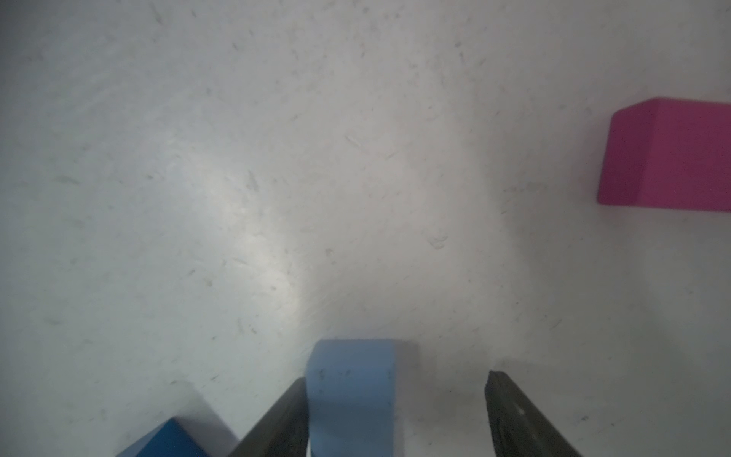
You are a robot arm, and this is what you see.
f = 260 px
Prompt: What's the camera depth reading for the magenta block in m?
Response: 0.071

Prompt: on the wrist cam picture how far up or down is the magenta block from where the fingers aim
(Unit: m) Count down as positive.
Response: -0.077

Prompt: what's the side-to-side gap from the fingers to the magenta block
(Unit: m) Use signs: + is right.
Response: 0.078

